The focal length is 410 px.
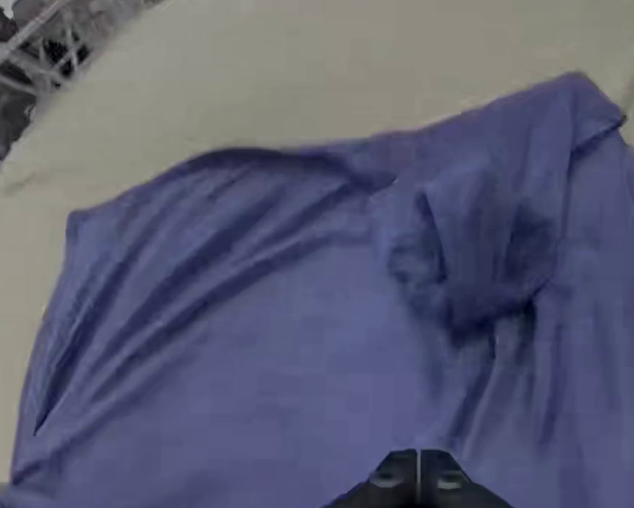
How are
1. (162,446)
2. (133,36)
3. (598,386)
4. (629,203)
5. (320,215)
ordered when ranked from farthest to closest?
(133,36) → (320,215) → (162,446) → (629,203) → (598,386)

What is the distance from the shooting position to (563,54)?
1.026ft

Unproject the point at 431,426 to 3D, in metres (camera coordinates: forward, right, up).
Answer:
(0.188, 0.055, -0.088)

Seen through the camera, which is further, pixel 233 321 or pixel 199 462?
pixel 233 321

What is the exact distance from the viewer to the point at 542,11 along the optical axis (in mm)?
367

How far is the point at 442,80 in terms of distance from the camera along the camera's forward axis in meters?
0.348

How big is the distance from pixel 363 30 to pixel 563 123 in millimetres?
315

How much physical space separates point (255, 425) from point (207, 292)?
0.351 feet

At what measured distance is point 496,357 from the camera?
19.5 centimetres

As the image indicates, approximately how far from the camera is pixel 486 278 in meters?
0.202

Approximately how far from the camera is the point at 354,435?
20.5cm

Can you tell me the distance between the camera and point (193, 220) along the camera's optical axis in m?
0.352

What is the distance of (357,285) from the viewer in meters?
0.256

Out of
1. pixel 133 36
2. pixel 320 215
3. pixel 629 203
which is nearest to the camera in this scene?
pixel 629 203

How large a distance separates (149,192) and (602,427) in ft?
1.432

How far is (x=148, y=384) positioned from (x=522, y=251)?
0.269 metres

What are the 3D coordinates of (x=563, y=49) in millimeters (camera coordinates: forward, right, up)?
(317, 229, 207)

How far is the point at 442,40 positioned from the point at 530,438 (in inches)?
15.65

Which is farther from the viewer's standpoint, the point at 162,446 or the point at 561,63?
the point at 561,63

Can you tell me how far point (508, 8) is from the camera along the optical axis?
0.393 metres

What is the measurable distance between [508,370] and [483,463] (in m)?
0.051

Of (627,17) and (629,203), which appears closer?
(629,203)

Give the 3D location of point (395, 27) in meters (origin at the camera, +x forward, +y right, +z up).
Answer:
(0.444, 0.083, 0.276)
